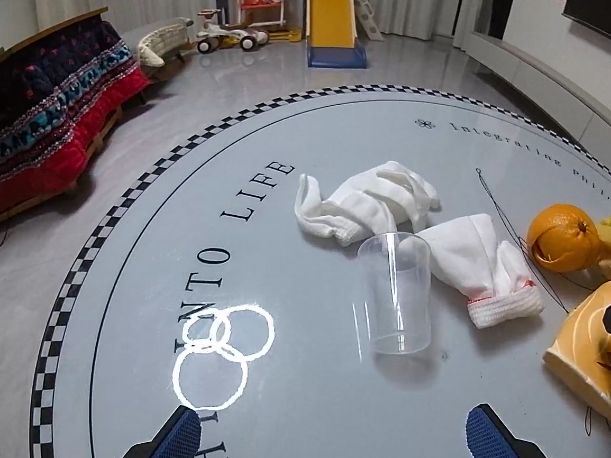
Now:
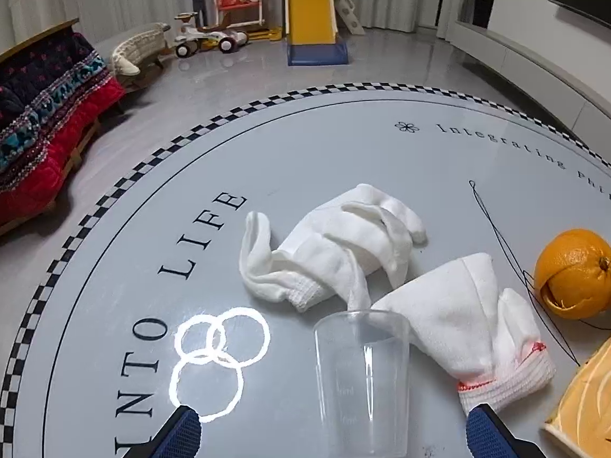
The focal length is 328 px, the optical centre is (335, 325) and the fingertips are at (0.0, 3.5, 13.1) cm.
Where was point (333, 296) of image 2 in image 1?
[370, 235]
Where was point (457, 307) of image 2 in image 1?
[465, 244]
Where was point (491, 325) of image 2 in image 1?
[491, 263]
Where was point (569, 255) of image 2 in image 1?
[553, 219]
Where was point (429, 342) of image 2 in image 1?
[444, 265]
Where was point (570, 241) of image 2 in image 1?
[554, 210]
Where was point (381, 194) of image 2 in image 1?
[406, 169]
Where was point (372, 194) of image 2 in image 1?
[399, 168]
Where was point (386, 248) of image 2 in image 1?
[412, 202]
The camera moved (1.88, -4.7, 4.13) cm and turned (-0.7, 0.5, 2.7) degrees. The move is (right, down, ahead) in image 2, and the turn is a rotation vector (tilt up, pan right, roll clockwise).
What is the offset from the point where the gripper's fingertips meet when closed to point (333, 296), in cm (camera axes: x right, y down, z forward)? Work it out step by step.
In image 1: (370, 235)
Lens distortion: small
With the camera's turn undone = (370, 235) rotated by (0.7, -0.5, -2.7) degrees = (363, 229)
Disparity in y = 229 − 296 = -67 px
Pixels from centre = 229 − 325 = -96 px
Depth = (focal length × move down − pixels from centre × move ahead) / disparity = (328 × (-4.7) − (-96) × 4.13) / (-67) = (-1541.6 − (-396.48)) / (-67) = -1145.12 / (-67) = 17.1 cm
Right of the camera = (x − centre x) × depth / focal length = (333 − 335) × 17.1 / 328 = -0.1 cm
Down from the camera = (y − centre y) × depth / focal length = (296 − 325) × 17.1 / 328 = -1.5 cm
Offset = (right, down, depth) − fingertips = (-0.1, -1.5, 17.1) − (0.0, 3.5, 13.1) = (-0.1, -5.0, 4.0) cm
Would the fingertips close on that exact spot? no
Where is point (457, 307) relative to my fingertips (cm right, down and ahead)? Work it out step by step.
In image 1: (465, 244)
Lens distortion: too large to triangulate
Depth by eye ≈ 14.5 cm
Right of the camera ≈ 5.6 cm
Down from the camera ≈ -0.8 cm
Offset = (right, down, depth) − fingertips = (5.6, -0.8, 14.5) − (0.0, 3.5, 13.1) = (5.6, -4.3, 1.4) cm
Would the fingertips close on that exact spot? no
